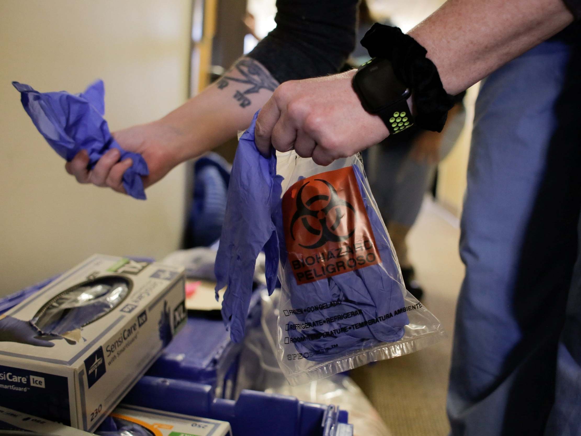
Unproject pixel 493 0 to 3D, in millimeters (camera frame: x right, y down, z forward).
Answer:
(186, -199, 368)

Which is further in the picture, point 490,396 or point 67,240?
point 67,240

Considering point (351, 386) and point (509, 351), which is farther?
point (351, 386)

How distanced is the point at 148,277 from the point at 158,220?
0.58 meters

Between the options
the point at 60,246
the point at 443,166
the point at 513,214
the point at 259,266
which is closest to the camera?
the point at 513,214

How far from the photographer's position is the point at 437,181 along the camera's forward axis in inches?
134

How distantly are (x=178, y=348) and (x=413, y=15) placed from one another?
191 cm

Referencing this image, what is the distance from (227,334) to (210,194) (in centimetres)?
73

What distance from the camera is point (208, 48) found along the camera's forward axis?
148 cm

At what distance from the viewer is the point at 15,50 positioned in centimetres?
59

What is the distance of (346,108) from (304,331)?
0.25 metres

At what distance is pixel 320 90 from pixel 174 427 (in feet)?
1.40

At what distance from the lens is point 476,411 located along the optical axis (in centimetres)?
58

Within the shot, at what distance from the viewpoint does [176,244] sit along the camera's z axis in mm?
1360

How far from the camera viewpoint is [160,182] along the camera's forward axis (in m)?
1.16

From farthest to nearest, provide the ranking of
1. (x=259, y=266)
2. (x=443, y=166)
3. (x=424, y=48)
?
(x=443, y=166) > (x=259, y=266) > (x=424, y=48)

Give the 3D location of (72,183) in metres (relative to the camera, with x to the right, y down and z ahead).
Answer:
(-0.41, -0.06, 0.76)

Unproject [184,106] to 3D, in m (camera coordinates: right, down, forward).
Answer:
(-0.18, -0.18, 0.67)

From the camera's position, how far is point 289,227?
476 mm

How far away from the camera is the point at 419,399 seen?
101cm

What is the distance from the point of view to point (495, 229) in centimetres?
57

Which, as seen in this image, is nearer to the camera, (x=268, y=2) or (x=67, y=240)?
(x=67, y=240)

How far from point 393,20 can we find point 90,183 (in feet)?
5.03
